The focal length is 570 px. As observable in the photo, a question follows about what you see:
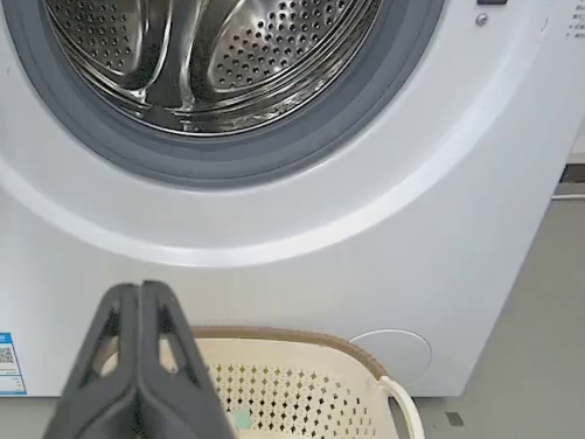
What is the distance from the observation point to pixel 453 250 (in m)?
0.60

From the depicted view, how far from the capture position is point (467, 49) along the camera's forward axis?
1.668ft

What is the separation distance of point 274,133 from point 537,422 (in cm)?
50.4

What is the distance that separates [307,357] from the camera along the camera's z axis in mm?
625

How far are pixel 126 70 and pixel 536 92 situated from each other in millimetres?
539

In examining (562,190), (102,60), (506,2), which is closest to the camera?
(506,2)

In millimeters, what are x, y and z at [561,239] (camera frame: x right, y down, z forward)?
(447, 38, 1103)

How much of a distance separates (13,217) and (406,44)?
0.37m

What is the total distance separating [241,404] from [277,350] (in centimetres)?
8.3

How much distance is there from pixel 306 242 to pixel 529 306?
509mm

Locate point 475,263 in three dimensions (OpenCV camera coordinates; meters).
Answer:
(0.173, 0.044, 0.611)

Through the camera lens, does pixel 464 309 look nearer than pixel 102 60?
Yes

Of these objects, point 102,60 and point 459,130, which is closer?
point 459,130

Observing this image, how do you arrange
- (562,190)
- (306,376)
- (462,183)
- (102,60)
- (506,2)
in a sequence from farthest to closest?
(562,190) → (102,60) → (306,376) → (462,183) → (506,2)

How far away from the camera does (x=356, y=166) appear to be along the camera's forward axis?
549 millimetres

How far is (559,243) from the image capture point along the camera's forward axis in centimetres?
109.1

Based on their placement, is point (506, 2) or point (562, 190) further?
point (562, 190)

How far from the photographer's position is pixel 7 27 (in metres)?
0.43

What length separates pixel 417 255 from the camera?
0.59m

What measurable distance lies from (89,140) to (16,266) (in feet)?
0.50

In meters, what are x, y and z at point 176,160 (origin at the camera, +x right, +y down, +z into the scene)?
(-0.106, -0.055, 0.523)

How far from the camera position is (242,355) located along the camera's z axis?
619 mm

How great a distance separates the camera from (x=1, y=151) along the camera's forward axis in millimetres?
480
